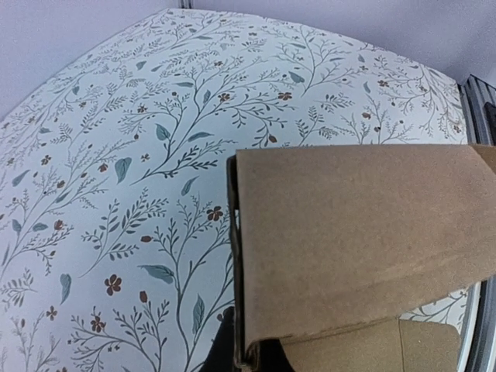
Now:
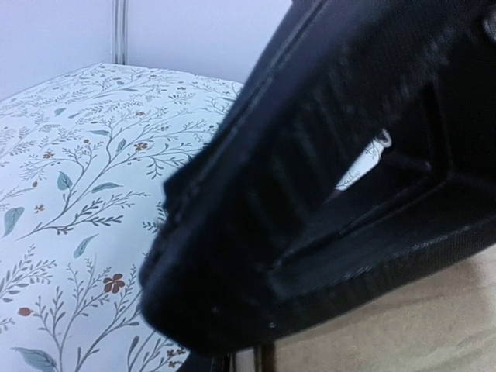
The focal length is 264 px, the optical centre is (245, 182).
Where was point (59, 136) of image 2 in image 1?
[147, 90]
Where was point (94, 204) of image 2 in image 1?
[192, 151]
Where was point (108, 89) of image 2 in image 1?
[183, 38]
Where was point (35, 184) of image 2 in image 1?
[136, 136]
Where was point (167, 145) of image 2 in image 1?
[247, 95]
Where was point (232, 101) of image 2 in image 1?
[301, 47]
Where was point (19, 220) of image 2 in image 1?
[129, 168]
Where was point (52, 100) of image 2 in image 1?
[130, 53]
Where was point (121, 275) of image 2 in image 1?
[220, 207]
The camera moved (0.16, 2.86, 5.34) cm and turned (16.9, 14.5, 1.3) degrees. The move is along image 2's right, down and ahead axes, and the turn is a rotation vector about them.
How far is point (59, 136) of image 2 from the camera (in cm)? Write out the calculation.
Match in image 1: (147, 90)
Lens distortion: too large to triangulate
Depth ≈ 26.2 cm
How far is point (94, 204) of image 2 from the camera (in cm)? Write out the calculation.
Match in image 1: (192, 151)
Lens distortion: too large to triangulate
Depth ≈ 18.6 cm
